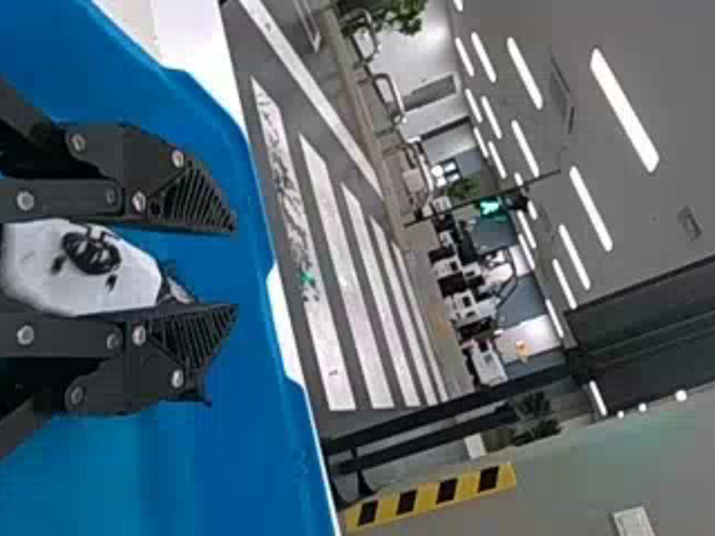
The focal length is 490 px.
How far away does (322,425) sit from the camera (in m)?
2.376

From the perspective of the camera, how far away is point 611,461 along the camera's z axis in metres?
1.907

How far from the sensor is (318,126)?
15.616 ft

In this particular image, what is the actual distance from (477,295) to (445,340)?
9.371ft

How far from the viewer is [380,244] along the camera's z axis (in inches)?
217.50

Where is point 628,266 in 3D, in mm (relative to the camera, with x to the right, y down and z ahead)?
(3252, -14, 5589)

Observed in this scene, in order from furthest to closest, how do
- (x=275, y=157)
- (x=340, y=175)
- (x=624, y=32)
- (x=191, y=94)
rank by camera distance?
(x=340, y=175) → (x=624, y=32) → (x=275, y=157) → (x=191, y=94)

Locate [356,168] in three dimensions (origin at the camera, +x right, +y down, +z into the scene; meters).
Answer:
(-0.006, -1.214, 5.928)

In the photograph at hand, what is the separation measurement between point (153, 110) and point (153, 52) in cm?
17.1

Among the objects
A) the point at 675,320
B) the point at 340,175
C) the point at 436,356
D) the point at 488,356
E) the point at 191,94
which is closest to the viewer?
the point at 191,94

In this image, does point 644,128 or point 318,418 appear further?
point 644,128

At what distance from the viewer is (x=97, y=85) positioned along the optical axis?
0.298 metres

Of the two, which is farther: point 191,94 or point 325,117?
point 325,117

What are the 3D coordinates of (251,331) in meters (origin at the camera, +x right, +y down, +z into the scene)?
(-0.068, 0.041, 0.317)

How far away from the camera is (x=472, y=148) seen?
870.6 centimetres

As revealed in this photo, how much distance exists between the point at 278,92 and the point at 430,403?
334.1 centimetres

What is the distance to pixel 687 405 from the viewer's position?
76.84 inches

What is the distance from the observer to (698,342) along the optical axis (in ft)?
4.380

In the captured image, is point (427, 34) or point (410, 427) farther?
point (427, 34)

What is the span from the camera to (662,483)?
182.7cm

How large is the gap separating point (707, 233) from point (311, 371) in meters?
3.261

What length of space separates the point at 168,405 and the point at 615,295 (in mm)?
1526

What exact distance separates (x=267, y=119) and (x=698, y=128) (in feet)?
9.695
